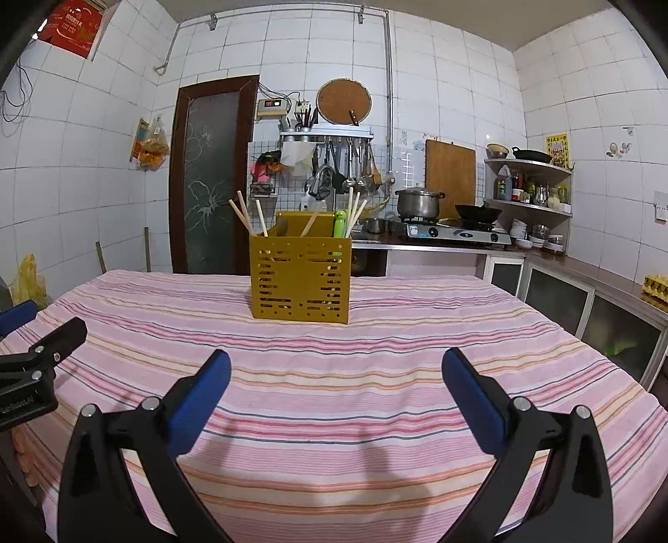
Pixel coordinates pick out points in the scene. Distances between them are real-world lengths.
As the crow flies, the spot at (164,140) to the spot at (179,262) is three feet.
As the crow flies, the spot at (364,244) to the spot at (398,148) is three feet.
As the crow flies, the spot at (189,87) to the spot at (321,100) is three feet.
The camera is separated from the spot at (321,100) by five feet.
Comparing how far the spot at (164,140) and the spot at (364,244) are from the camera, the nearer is the spot at (364,244).
